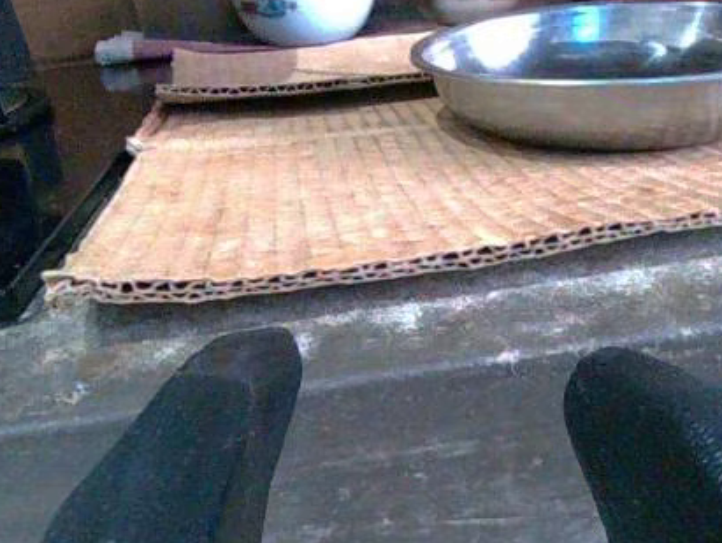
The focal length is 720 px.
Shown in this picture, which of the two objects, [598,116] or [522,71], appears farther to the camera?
[522,71]

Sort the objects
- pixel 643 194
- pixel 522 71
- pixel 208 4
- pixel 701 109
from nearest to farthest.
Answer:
pixel 643 194
pixel 701 109
pixel 522 71
pixel 208 4

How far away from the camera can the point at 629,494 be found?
0.272 ft

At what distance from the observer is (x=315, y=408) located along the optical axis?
147mm

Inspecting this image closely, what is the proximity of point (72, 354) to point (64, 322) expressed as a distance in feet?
0.053

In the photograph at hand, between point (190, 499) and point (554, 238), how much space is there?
0.122 meters

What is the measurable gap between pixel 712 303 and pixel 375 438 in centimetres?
8.0

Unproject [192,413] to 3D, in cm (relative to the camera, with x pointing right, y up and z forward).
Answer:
(-1.8, -1.5, 7.5)

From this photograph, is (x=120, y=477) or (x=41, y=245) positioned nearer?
(x=120, y=477)

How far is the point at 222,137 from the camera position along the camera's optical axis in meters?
0.303

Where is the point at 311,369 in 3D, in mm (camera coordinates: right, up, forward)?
(-10, -21, 150)

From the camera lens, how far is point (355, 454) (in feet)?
0.501

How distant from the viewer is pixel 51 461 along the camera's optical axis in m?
0.145

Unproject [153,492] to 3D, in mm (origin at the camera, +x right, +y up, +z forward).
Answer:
(-18, -20, 64)

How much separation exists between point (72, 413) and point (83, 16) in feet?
1.836

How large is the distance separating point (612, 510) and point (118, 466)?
5.9cm

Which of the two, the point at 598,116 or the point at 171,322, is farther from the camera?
the point at 598,116

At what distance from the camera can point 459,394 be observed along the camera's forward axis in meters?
0.148

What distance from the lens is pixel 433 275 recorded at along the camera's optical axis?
17.6cm

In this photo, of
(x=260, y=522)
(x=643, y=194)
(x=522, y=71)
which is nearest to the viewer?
(x=260, y=522)

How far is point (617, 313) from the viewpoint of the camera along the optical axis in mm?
155

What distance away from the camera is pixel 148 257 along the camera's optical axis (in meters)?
0.177

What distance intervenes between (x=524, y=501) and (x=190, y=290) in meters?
0.090
